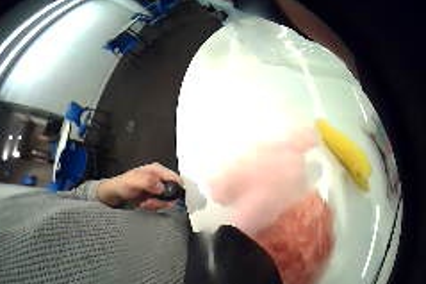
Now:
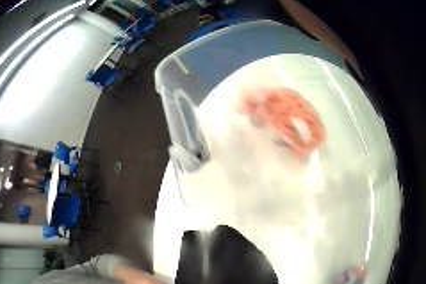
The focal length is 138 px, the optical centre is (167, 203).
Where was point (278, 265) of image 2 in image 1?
[325, 112]
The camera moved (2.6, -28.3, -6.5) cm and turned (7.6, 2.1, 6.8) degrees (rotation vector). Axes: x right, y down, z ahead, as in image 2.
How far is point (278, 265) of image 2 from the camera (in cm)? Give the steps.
In image 1: (325, 112)
Lens distortion: too large to triangulate
Depth by eye ≈ 20.4 cm
